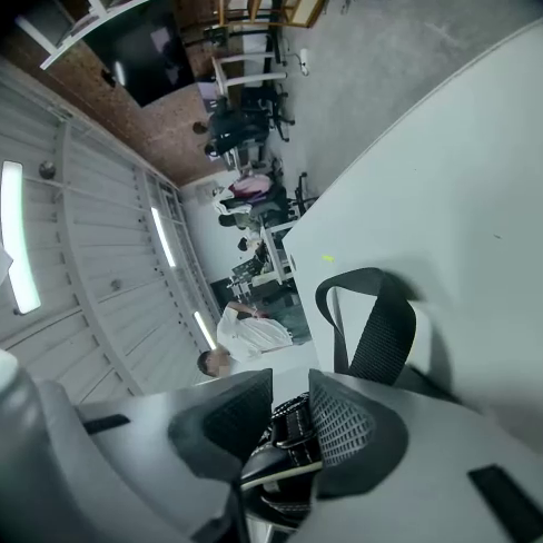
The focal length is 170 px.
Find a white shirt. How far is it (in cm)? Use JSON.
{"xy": [249, 337], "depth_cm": 139.2}
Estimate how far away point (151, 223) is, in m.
2.66
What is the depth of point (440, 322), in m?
0.09
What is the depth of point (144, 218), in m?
2.56
